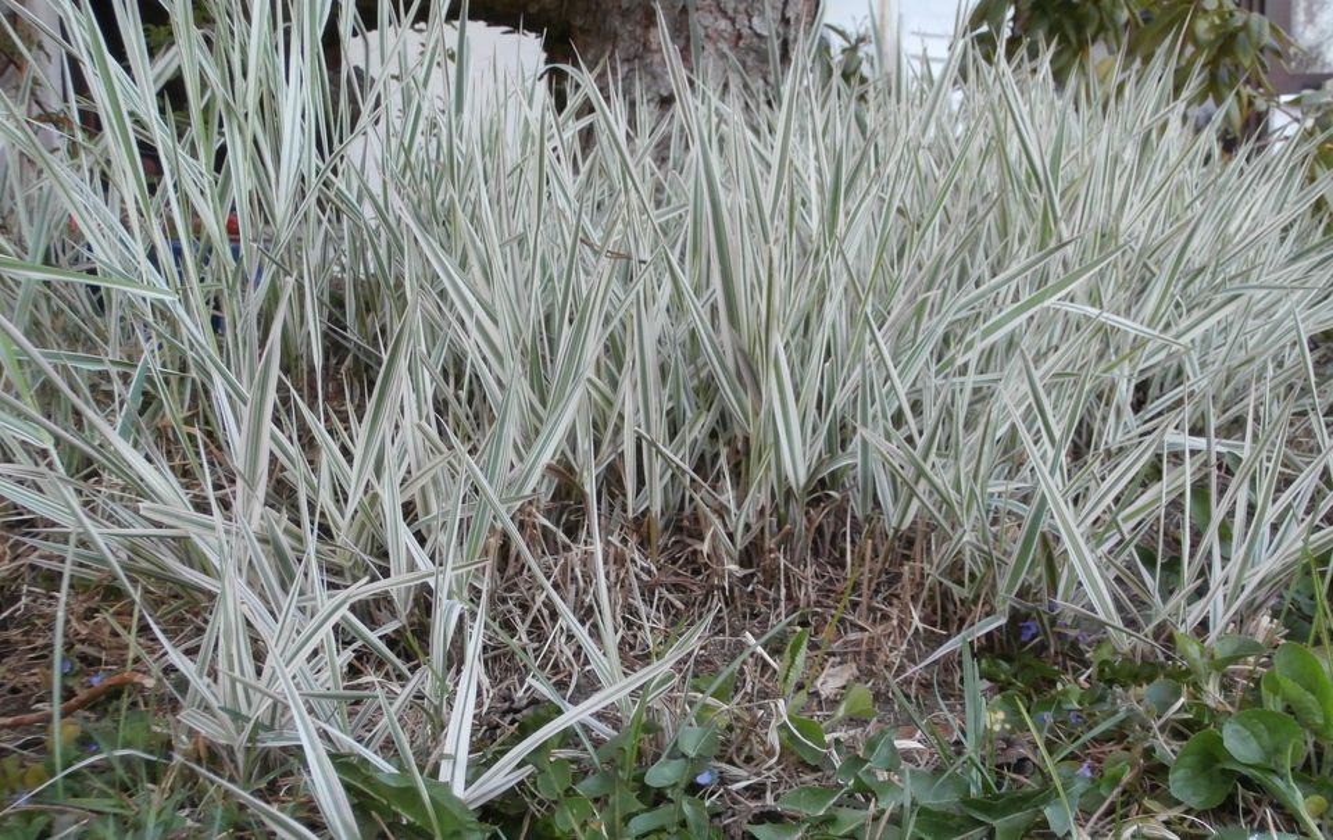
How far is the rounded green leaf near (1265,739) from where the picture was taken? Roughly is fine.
65 cm
